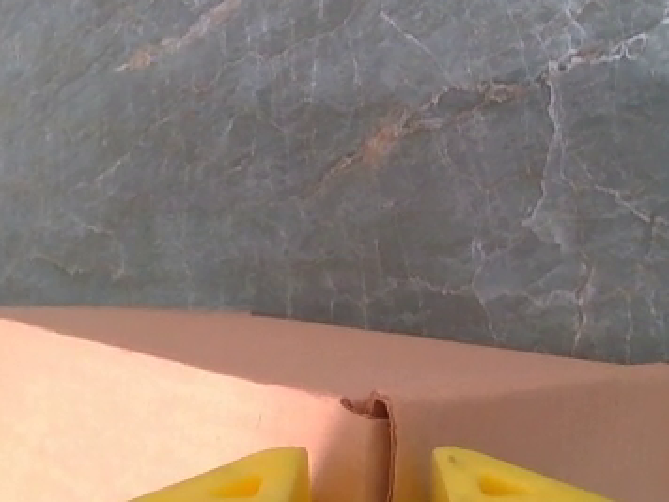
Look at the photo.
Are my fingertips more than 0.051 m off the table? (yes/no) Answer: Yes
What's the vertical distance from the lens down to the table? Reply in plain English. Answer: The camera is 0.173 m above the table.
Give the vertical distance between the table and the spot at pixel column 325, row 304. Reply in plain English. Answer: The spot at pixel column 325, row 304 is 0.000 m above the table.
